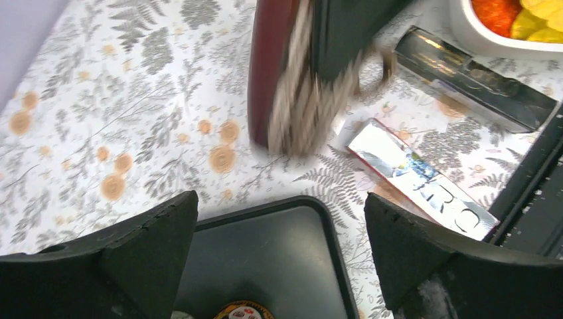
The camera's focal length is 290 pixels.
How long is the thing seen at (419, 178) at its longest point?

18.6 centimetres

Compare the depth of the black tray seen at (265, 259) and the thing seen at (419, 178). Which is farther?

the black tray

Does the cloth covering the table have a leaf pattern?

Yes, it is printed with leaves.

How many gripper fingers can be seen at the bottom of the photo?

There are two gripper fingers.

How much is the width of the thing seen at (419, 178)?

4.7 centimetres

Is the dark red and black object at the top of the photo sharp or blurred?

Blurred

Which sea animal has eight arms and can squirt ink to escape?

An octopus

